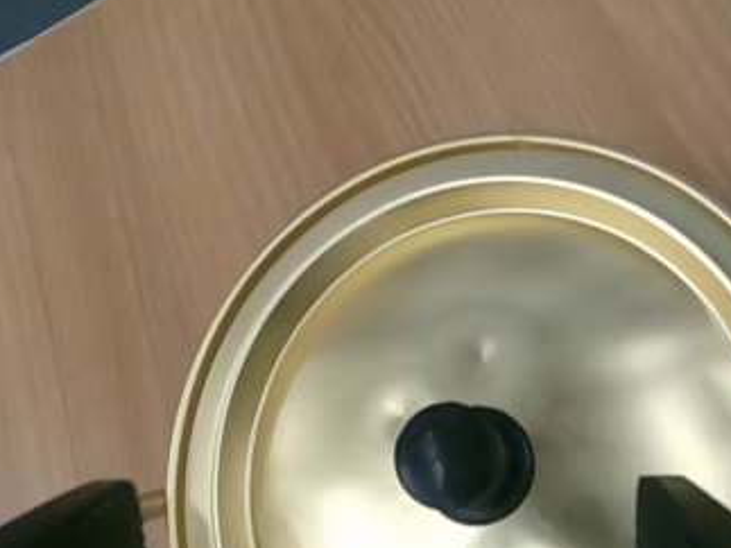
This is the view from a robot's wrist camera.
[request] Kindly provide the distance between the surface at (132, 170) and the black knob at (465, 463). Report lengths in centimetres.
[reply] ~25.2 centimeters
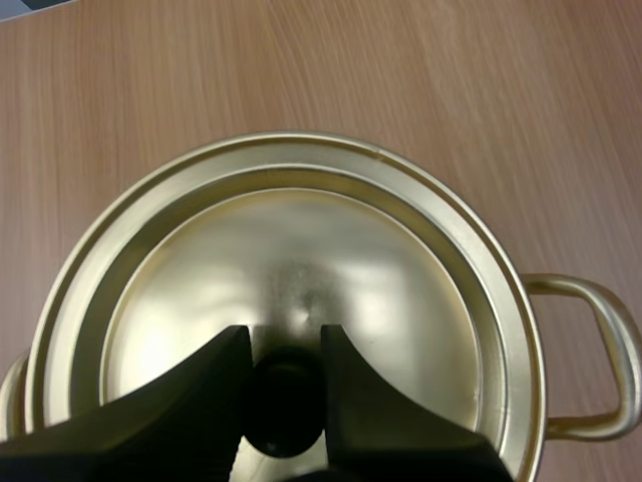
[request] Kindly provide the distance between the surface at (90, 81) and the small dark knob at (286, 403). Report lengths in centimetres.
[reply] ~27.9 centimeters
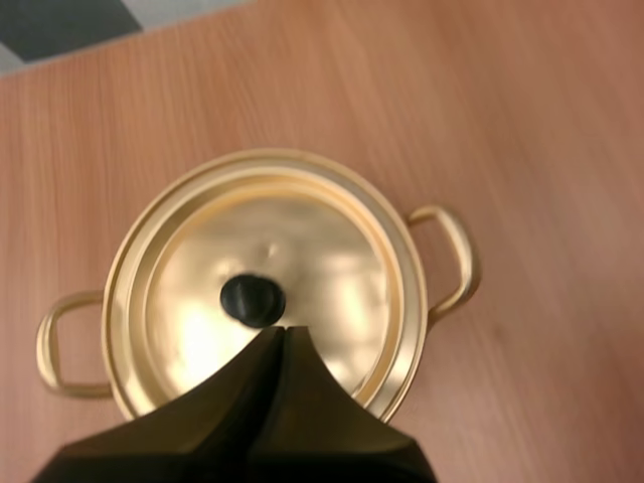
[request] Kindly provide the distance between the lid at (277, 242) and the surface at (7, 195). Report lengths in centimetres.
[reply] ~26.7 centimeters
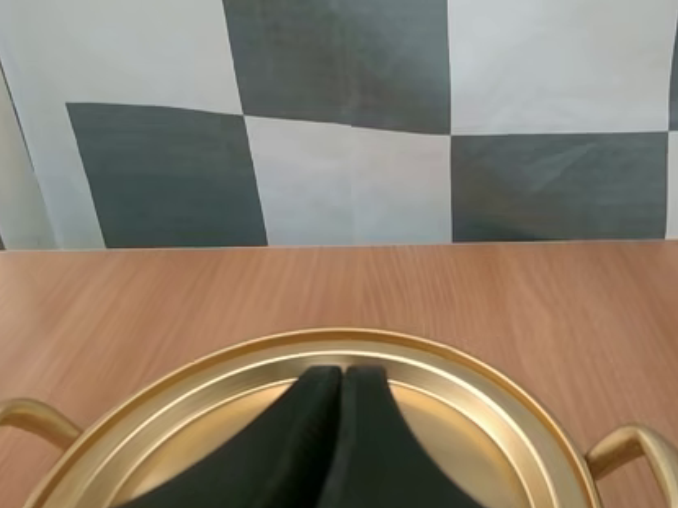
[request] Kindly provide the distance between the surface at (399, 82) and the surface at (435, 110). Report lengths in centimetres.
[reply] ~3.1 centimeters
